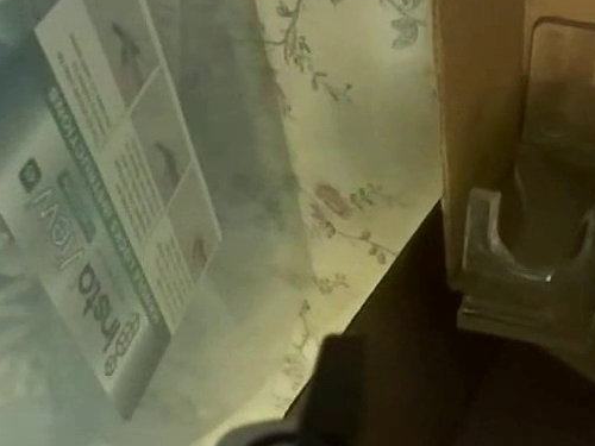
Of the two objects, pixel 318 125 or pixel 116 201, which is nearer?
pixel 116 201

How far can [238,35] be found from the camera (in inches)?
16.35

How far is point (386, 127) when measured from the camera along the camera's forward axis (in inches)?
17.35

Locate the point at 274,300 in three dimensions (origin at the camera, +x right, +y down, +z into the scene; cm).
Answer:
(-1.2, 4.5, 51.0)

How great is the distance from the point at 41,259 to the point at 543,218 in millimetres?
199

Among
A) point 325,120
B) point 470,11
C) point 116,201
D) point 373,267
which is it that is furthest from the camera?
point 373,267

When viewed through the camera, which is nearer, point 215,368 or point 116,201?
point 116,201

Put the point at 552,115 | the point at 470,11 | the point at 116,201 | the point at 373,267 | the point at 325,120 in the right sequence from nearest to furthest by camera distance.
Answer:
the point at 470,11 → the point at 116,201 → the point at 552,115 → the point at 325,120 → the point at 373,267

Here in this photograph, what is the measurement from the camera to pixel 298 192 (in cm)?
50.8

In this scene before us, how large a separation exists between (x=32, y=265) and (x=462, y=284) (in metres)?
0.147

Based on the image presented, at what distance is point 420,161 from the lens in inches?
17.73

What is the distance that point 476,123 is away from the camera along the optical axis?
1.051 feet

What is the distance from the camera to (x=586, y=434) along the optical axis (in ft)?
1.161

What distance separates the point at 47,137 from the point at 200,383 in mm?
180

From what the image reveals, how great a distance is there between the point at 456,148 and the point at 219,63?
14.5 cm

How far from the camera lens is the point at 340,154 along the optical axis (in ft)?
1.540

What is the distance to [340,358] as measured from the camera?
0.143 metres

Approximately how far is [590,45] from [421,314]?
0.136m

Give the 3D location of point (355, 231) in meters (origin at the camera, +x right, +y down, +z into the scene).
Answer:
(0.034, 0.005, 0.513)

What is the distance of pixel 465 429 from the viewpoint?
1.189 ft

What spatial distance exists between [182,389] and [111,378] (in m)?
0.069

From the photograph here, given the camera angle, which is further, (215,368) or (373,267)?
(373,267)

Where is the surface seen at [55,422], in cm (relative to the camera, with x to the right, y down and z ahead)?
(-8.2, 6.9, 31.6)
